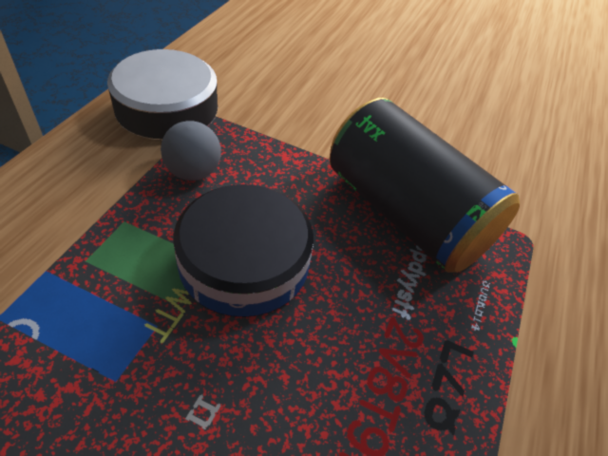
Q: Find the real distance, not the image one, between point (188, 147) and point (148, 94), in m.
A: approximately 0.071 meters
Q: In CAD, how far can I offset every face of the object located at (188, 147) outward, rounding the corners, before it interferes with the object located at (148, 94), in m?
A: approximately 0.015 meters
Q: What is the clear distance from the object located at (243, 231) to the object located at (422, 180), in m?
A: approximately 0.049 meters
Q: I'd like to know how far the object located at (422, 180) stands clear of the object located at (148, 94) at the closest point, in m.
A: approximately 0.109 meters
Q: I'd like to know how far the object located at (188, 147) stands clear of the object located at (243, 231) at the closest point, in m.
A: approximately 0.030 meters
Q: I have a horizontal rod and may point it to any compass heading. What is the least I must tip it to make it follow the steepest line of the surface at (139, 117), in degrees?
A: approximately 90 degrees
